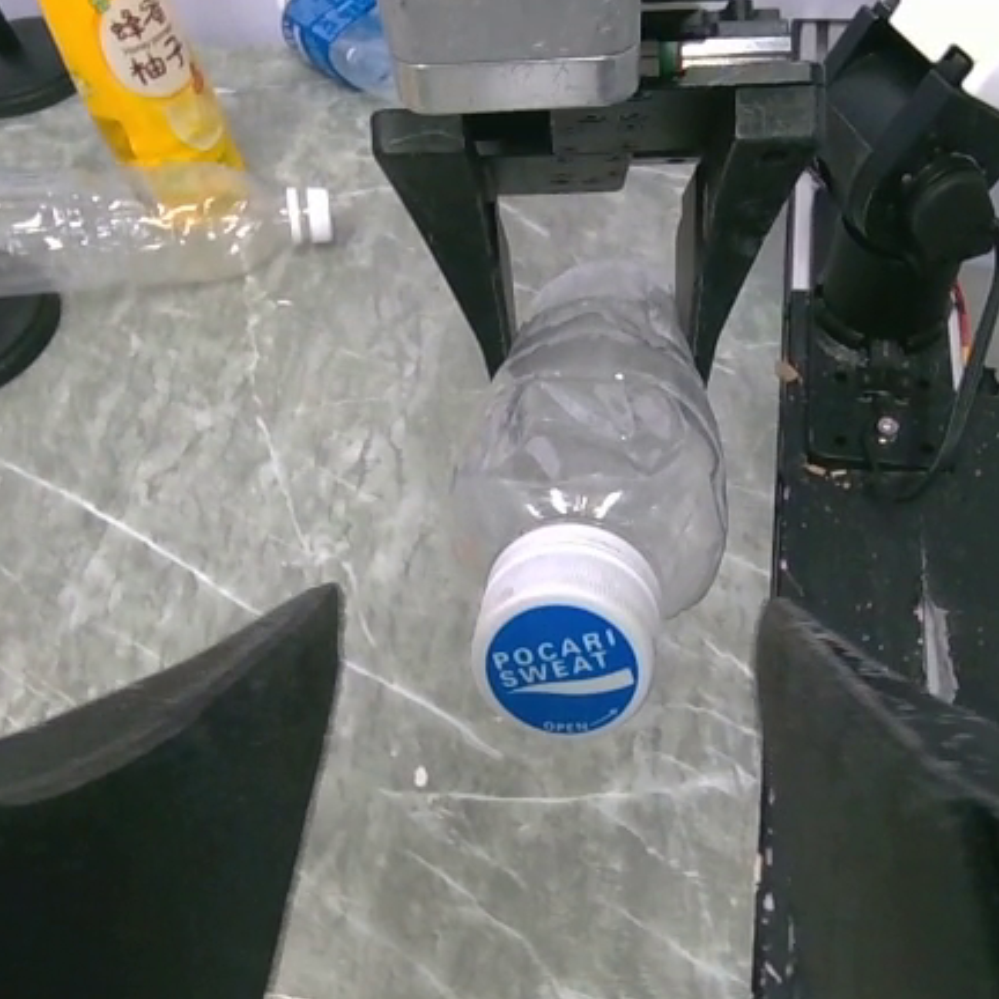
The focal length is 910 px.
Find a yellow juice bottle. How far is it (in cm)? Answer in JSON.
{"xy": [142, 86], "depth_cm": 47.4}
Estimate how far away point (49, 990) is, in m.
0.070
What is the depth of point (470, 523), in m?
0.182
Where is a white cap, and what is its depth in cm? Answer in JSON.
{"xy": [570, 620], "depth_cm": 13.8}
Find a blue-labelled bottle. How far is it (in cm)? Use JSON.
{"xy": [590, 479], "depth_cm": 16.9}
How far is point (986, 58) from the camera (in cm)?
33.0
